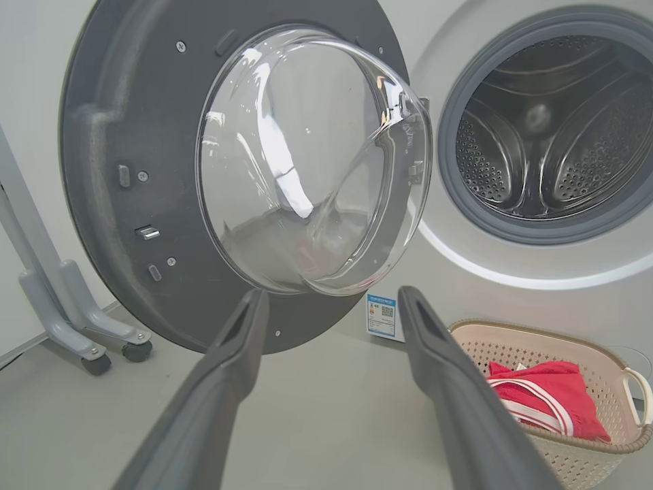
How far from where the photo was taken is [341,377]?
62.6 centimetres

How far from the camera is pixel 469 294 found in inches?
24.74

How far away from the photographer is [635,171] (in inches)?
18.38

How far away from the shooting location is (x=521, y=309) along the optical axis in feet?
1.96

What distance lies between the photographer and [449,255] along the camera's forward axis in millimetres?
616

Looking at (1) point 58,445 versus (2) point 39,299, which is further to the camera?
(2) point 39,299

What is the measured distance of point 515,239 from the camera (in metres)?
0.57

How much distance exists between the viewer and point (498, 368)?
582 millimetres

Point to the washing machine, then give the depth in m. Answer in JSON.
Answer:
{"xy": [639, 271], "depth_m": 0.496}

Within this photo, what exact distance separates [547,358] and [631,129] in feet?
1.27

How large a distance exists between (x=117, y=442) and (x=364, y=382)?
417 millimetres

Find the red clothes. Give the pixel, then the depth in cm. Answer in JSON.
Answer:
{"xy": [537, 401], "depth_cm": 50.2}

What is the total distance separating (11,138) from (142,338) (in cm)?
51.5

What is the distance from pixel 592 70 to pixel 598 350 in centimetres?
44.0

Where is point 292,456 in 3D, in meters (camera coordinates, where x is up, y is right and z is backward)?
(-0.323, -0.051, -0.490)

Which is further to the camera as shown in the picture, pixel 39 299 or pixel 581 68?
pixel 39 299

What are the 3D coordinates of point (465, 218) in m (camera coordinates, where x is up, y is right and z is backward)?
(0.046, 0.248, -0.594)

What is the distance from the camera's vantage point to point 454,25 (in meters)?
0.48
